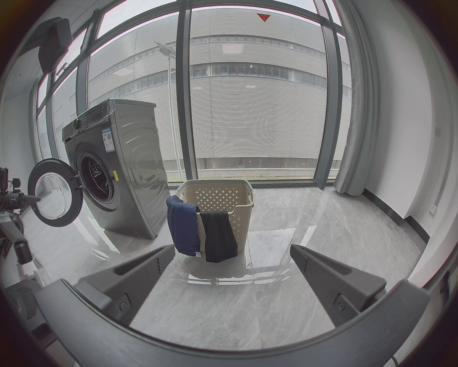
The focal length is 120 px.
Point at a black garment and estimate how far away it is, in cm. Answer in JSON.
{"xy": [218, 233], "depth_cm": 50.6}
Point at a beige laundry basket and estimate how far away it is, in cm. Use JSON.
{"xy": [246, 197], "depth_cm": 70.7}
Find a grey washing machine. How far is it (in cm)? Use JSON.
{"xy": [138, 157], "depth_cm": 58.6}
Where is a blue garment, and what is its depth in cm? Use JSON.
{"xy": [185, 226], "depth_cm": 48.9}
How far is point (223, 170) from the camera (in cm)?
135.3
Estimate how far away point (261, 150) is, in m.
1.25
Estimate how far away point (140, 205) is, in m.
0.60
